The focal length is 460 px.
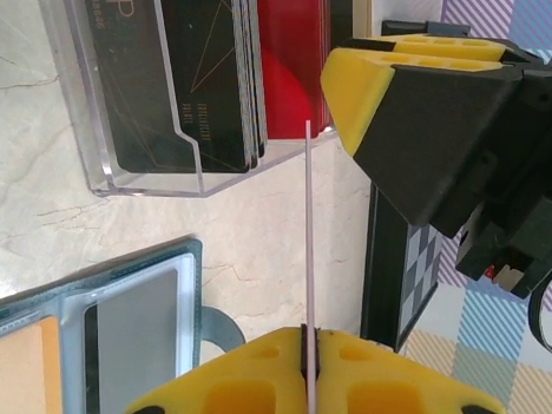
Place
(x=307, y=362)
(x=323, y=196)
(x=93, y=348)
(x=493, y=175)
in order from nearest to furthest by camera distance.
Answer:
1. (x=307, y=362)
2. (x=493, y=175)
3. (x=93, y=348)
4. (x=323, y=196)

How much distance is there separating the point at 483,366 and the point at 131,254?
63.3cm

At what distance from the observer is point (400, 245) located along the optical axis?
0.48 meters

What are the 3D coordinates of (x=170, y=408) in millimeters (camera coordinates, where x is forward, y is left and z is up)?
(64, 14, -27)

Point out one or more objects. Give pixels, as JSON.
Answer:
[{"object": "clear rack", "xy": [81, 73]}, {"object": "thin card", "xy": [309, 227]}]

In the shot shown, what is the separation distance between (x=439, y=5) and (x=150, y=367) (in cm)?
52.5

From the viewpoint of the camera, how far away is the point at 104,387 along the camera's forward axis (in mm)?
213

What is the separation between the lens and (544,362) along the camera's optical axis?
636mm

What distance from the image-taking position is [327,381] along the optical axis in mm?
69

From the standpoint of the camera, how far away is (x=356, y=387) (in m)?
0.07

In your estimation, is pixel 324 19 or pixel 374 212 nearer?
pixel 324 19

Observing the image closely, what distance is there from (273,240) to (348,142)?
176 millimetres

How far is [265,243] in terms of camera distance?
321mm

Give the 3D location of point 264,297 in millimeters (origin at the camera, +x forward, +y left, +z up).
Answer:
(335, 7, -64)

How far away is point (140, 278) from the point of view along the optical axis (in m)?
0.22

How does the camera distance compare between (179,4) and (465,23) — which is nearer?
(179,4)

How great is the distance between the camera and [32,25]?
162 millimetres

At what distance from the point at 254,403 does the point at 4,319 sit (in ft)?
0.46
